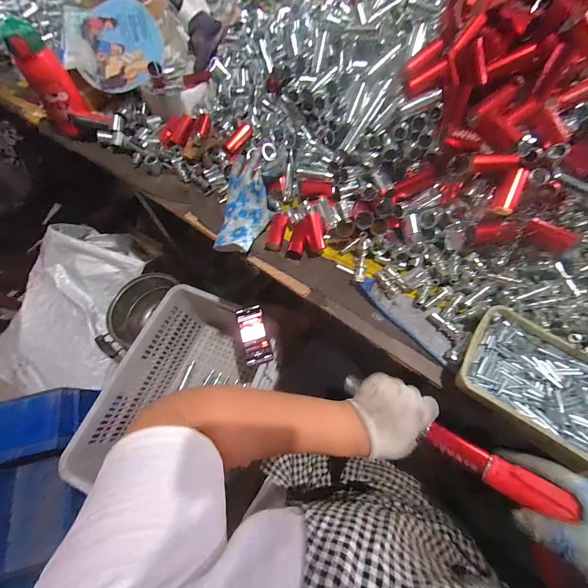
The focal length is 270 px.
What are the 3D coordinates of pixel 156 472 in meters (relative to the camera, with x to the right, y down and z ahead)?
(-0.107, 0.140, 0.210)

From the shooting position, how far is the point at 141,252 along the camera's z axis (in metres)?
1.072

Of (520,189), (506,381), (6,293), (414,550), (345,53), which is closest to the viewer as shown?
(414,550)

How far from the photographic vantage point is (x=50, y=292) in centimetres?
95.8

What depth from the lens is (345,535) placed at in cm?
22.2

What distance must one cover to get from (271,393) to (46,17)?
141.7cm

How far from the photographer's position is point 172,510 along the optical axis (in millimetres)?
185

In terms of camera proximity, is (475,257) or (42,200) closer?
(475,257)

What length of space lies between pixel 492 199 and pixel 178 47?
784mm

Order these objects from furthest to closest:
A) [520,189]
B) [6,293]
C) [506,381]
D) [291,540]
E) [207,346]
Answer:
[6,293] → [207,346] → [520,189] → [506,381] → [291,540]

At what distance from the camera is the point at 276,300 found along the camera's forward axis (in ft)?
3.724

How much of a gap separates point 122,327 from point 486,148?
1176 millimetres

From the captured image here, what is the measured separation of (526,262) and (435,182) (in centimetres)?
18.7

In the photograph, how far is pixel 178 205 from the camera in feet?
1.874

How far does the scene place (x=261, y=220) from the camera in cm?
49.7

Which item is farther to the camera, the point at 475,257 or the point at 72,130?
the point at 72,130

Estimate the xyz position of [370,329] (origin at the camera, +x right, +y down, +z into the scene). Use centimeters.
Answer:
(12.1, 5.7, 42.6)

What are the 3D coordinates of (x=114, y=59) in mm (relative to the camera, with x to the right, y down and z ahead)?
(-411, -536, 616)

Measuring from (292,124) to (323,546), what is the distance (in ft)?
2.137

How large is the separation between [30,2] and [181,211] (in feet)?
3.471

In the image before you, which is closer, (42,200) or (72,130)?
(72,130)

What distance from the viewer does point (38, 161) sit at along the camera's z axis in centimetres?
99.1

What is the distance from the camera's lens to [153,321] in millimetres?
772
